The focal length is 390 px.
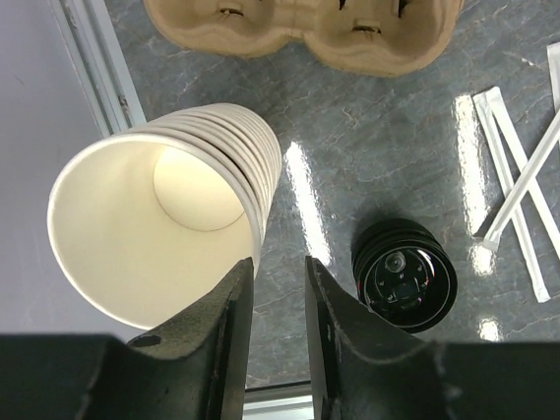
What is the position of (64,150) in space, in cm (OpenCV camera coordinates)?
(-21.4, -5.9, 38.3)

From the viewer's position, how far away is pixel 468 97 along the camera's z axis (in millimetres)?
363

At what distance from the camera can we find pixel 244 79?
376mm

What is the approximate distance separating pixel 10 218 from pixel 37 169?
0.058m

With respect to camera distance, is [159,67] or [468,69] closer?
[468,69]

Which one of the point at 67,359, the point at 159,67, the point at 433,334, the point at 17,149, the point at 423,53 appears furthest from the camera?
the point at 433,334

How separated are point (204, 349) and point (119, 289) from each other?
0.449ft

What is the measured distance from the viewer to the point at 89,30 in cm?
38.8

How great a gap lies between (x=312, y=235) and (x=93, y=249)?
26.7cm

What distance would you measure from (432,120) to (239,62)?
194 millimetres

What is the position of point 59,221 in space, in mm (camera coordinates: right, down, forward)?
(-96, 5, 167)

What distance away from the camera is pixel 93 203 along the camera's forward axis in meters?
0.185

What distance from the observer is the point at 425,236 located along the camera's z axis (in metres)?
0.362

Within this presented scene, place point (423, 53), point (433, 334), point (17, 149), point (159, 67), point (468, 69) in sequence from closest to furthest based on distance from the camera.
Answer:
point (423, 53), point (17, 149), point (468, 69), point (159, 67), point (433, 334)

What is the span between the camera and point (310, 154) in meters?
0.394

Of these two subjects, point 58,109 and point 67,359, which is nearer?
point 67,359

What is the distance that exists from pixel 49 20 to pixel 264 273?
35.0cm

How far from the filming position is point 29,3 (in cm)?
37.5

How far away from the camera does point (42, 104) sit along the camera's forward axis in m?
0.366

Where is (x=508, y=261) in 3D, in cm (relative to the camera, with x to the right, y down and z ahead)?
(24.7, 5.5, 41.2)

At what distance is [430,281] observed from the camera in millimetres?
364

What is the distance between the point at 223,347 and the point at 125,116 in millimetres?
387

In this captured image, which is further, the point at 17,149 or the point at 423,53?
the point at 17,149
